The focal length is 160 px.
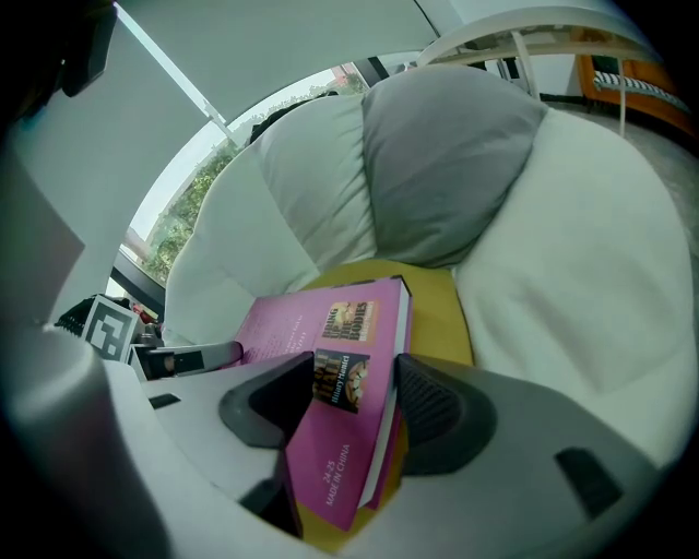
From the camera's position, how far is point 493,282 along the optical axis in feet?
0.36

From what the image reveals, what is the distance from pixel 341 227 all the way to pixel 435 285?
0.16m

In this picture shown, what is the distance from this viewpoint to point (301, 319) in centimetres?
12.5

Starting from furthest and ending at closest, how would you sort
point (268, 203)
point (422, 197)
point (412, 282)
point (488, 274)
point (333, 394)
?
point (268, 203) → point (412, 282) → point (422, 197) → point (488, 274) → point (333, 394)

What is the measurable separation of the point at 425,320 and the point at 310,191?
0.783ft

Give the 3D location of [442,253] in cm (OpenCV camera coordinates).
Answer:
(9.9, -2.5, 17.1)

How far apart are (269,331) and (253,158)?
339 millimetres

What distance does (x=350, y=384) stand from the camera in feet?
0.28

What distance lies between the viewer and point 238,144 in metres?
0.55

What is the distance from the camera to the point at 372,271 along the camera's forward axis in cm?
22.8

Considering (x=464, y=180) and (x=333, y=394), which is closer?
(x=333, y=394)

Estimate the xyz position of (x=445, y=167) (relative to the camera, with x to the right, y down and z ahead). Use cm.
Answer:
(8.8, -10.6, 13.2)

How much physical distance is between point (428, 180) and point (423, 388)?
175 mm

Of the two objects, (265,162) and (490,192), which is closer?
(490,192)

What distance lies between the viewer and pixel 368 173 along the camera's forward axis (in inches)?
8.13

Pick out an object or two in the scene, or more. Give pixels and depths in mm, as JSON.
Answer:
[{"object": "grey cushion", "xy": [448, 165], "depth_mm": 130}]

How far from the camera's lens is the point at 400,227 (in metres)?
0.19

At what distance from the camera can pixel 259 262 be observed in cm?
28.9
